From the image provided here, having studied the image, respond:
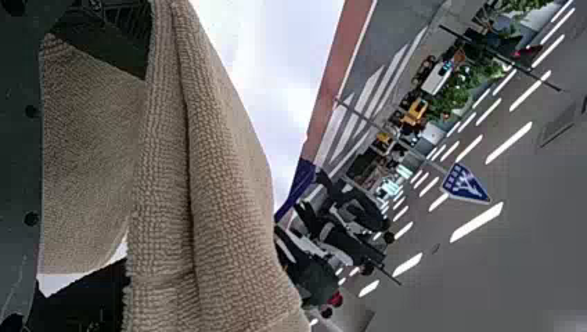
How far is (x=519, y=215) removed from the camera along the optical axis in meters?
3.75

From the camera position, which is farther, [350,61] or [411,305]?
[411,305]

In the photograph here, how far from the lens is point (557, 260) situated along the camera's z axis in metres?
2.83

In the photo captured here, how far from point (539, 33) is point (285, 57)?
8.26 meters

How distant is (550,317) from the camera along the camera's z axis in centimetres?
254.0

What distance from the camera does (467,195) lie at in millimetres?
2912

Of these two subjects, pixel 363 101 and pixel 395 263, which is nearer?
pixel 363 101

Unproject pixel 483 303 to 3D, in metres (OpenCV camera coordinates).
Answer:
(2.133, 1.561, 3.329)

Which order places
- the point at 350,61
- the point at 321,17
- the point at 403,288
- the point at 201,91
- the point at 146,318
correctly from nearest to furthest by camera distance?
the point at 146,318, the point at 201,91, the point at 321,17, the point at 350,61, the point at 403,288

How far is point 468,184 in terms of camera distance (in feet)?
10.09

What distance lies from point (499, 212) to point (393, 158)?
11.435 ft

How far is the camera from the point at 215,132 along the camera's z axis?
0.509ft

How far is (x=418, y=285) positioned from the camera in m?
4.94

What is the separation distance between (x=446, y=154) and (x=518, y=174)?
3.01 meters

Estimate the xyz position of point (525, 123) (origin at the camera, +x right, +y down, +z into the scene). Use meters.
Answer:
(4.106, -0.728, 5.259)

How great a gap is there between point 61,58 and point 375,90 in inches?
196.59

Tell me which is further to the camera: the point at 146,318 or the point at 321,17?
the point at 321,17

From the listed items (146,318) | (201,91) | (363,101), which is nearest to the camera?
(146,318)

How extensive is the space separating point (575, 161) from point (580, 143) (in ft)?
1.01

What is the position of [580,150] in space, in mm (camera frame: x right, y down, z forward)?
(3410, -175, 3530)

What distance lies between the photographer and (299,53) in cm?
40.0

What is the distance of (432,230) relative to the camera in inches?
234.75

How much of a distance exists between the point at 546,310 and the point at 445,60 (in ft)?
18.17
